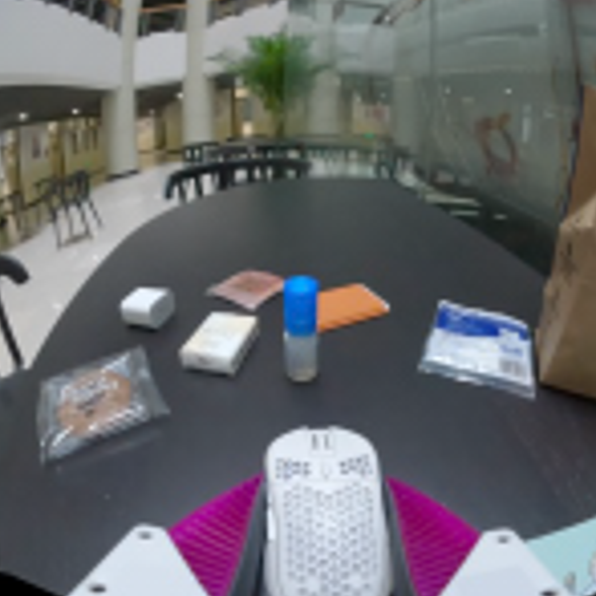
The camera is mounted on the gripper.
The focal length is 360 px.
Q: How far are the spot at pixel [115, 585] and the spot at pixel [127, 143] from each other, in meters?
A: The distance is about 7.991 meters.
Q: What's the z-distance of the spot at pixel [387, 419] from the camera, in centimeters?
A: About 23.7 centimeters.
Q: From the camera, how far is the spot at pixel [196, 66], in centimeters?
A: I'd estimate 567.7 centimeters.
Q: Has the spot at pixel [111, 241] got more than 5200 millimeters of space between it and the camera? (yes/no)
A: No
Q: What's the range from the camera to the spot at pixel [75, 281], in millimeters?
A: Looks like 2556 millimeters.
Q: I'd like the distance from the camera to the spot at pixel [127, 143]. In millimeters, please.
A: Around 6333 millimeters.
